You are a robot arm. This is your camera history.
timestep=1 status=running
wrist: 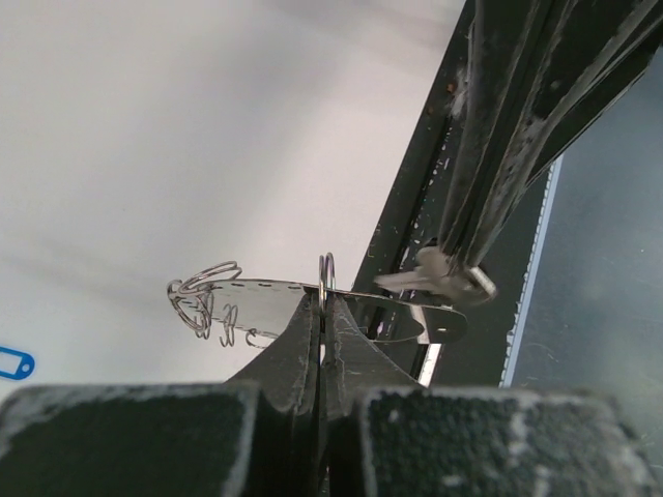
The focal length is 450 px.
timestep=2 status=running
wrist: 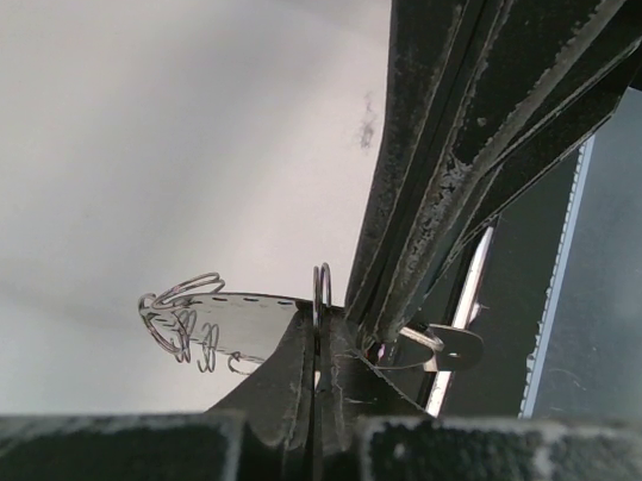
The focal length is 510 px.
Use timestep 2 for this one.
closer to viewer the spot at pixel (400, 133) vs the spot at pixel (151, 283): spot at pixel (400, 133)
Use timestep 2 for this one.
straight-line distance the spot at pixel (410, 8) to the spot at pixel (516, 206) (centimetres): 41.5
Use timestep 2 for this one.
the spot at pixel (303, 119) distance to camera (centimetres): 48.6
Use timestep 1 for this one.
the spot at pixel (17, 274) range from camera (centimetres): 39.3
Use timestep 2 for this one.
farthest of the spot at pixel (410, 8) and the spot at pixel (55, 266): spot at pixel (55, 266)
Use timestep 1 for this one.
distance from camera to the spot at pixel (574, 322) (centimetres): 42.2
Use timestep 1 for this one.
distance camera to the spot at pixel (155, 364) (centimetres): 37.8
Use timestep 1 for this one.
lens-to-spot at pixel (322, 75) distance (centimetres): 50.4
